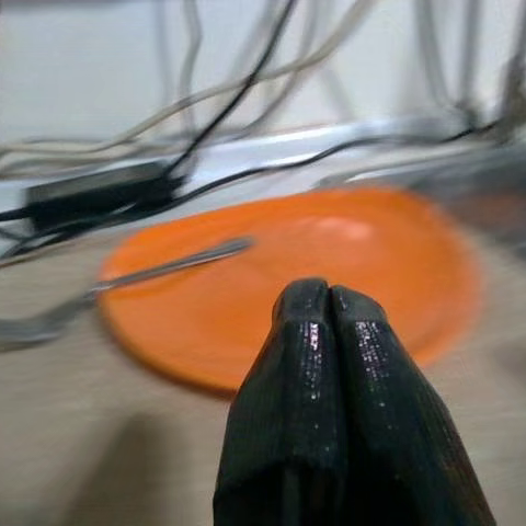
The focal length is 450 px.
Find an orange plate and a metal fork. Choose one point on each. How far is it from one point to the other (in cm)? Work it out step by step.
Orange plate: pixel (195, 323), depth ≈ 24.6 cm
Metal fork: pixel (47, 326), depth ≈ 25.1 cm
Offset in the image plane ≈ 8.6 cm
Depth offset = 25.1 − 24.6 = 0.5 cm
Total distance = √(offset in the image plane² + depth offset²) = √(8.6² + 0.5²) = 8.6 cm
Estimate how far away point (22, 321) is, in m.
0.253
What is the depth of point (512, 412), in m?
0.180
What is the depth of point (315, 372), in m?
0.066
